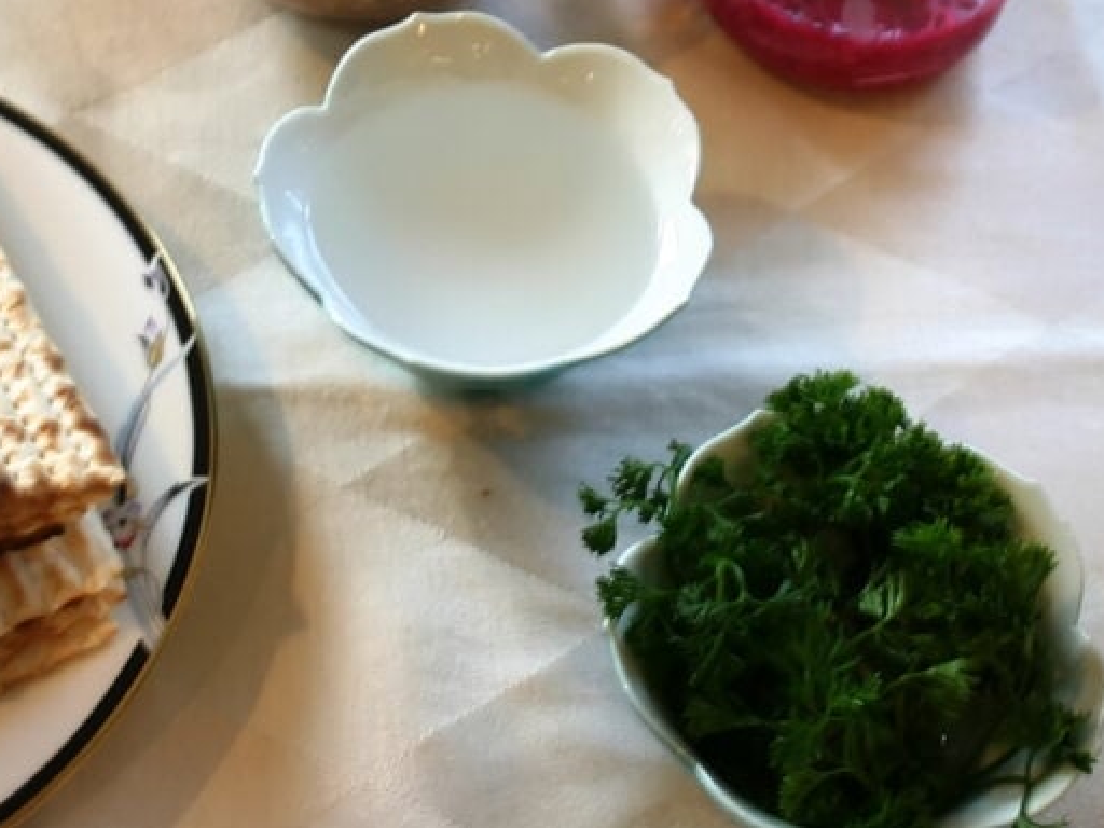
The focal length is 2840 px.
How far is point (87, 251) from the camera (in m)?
0.729
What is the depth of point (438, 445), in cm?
73.4
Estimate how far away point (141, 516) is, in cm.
68.4
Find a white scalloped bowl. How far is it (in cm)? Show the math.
Pixel: (486, 197)
Endpoints: (257, 175), (706, 223)
Span in pixels = sqrt((706 - 257)^2 + (223 - 175)^2) = 452 px
Actual span: about 12.1 cm
Depth = focal length * actual span / span in pixels = 2840 * 12.1 / 452 = 76.0 cm
